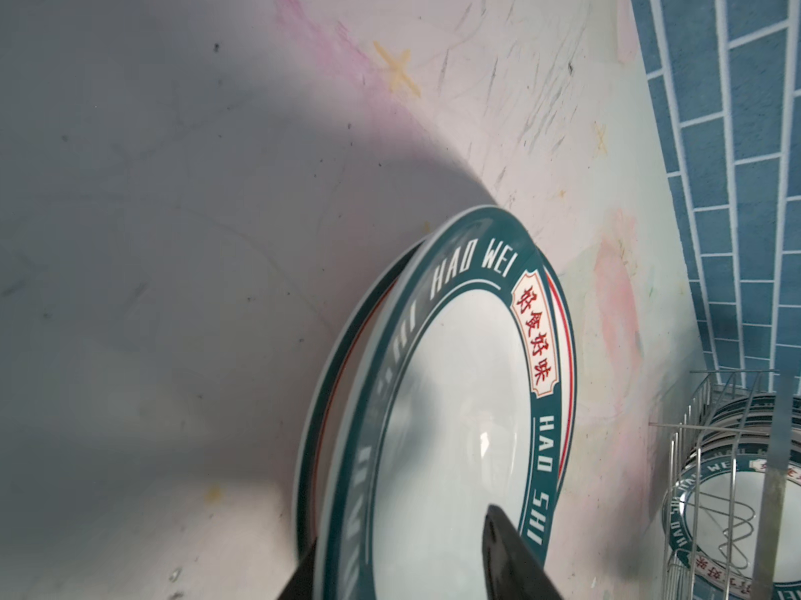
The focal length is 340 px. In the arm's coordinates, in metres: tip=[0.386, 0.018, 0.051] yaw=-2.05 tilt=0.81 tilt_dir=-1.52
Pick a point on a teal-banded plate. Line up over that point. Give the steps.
Teal-banded plate: pixel (456, 428)
Going straight down, the gripper lands at: (336, 468)
Offset right in the picture: about 0.052 m
Offset up in the picture: about 0.004 m
Picture right, in the arm's axes = (cos(yaw), sin(yaw)) = (cos(-2.05), sin(-2.05)) = (-0.461, -0.887)
Picture up, in the arm's axes = (-sin(yaw), cos(yaw)) = (0.887, -0.461)
Move = offset right * picture right + offset up * picture up = 0.052 * (-0.461, -0.887) + 0.004 * (0.887, -0.461) = (-0.020, -0.048) m
Target = tip + move = (0.386, 0.018) + (-0.020, -0.048) = (0.366, -0.030) m
Distance to move = sqrt((-0.020)^2 + (-0.048)^2) = 0.052 m
Lined up to begin with (within 0.02 m)? 0.052 >= 0.02, so no
